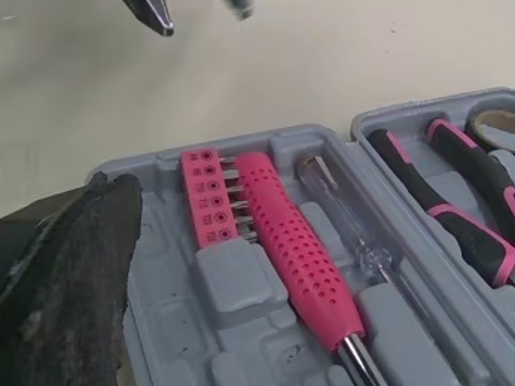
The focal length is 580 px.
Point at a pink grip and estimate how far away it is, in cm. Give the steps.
Location: (322, 298)
Endpoints: (271, 261), (316, 237)
Apparent size = √((316 - 271)² + (261 - 237)²) = 51 px
Actual size ≈ 2.0 cm
Distance from the camera = focal length × actual size / apparent size = 580 × 2.0 / 51 = 22.7 cm
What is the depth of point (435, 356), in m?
0.205
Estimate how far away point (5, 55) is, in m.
0.343
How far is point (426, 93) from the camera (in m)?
0.369
